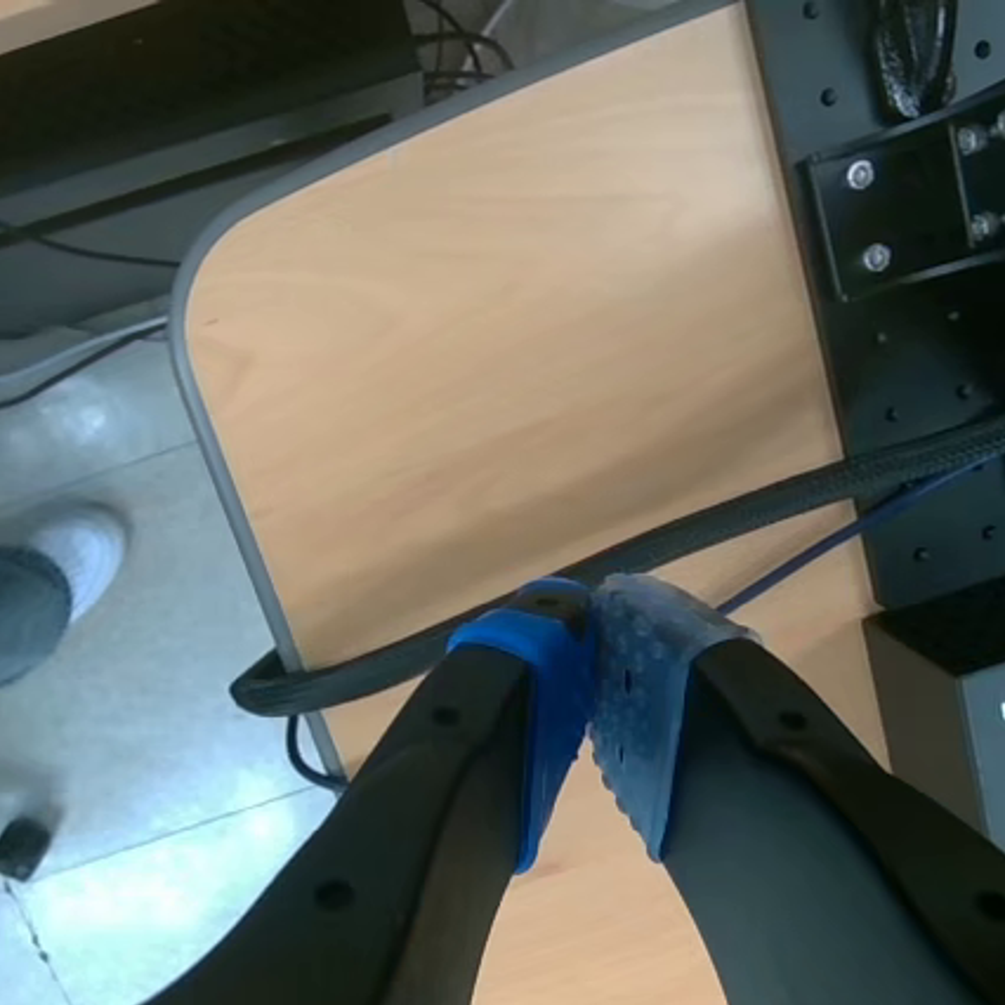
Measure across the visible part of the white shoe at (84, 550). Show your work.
Actual size: about 9.9 cm
Edges: (62, 512), (108, 589)
Size in the image = sqrt((108 - 62)^2 + (589 - 512)^2) = 90 px
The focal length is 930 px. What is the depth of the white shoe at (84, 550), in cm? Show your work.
Distance = focal length * actual size / size in the image = 930 * 9.9 / 90 = 102.3 cm
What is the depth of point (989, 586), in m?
0.380
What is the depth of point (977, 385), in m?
0.368
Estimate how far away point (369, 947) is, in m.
0.064
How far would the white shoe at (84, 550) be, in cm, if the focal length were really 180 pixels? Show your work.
Distance = focal length * actual size / size in the image = 180 * 9.9 / 90 = 19.8 cm
